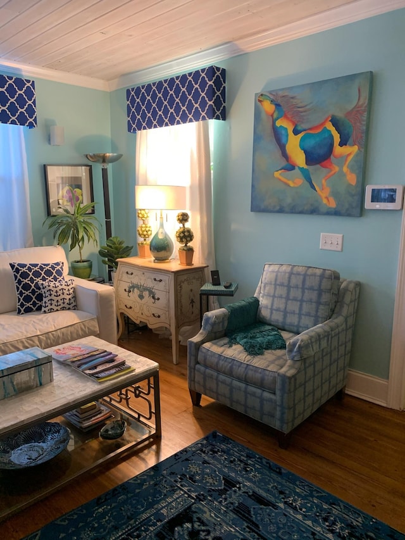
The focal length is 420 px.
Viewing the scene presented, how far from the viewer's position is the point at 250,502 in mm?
1904

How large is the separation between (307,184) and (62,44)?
6.88 feet

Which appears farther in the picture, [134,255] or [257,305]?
[134,255]

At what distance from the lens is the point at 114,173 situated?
448cm

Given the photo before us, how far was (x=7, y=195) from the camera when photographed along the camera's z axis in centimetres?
371

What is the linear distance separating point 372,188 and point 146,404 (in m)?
1.98

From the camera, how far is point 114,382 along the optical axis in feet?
7.05

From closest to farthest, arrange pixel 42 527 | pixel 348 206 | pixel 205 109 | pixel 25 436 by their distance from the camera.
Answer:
pixel 42 527 → pixel 25 436 → pixel 348 206 → pixel 205 109

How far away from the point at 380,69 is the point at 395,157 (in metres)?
0.54

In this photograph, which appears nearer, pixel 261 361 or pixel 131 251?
pixel 261 361

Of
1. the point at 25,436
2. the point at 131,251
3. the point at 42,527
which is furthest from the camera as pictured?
the point at 131,251

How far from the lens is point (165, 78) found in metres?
3.76

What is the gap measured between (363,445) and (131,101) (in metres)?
3.40

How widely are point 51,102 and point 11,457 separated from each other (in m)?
3.18

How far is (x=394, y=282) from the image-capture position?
2602 mm

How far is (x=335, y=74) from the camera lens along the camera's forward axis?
271 cm

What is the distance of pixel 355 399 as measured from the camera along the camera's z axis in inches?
112

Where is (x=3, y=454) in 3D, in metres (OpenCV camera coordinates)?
(-0.96, 0.89, 2.04)

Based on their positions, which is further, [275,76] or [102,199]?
[102,199]

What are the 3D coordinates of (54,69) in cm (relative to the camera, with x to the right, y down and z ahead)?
(-135, -183, 386)

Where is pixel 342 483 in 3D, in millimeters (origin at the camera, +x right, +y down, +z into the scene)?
(674, 1029, 2033)

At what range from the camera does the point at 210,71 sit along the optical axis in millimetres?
3211

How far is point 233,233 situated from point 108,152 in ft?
6.18
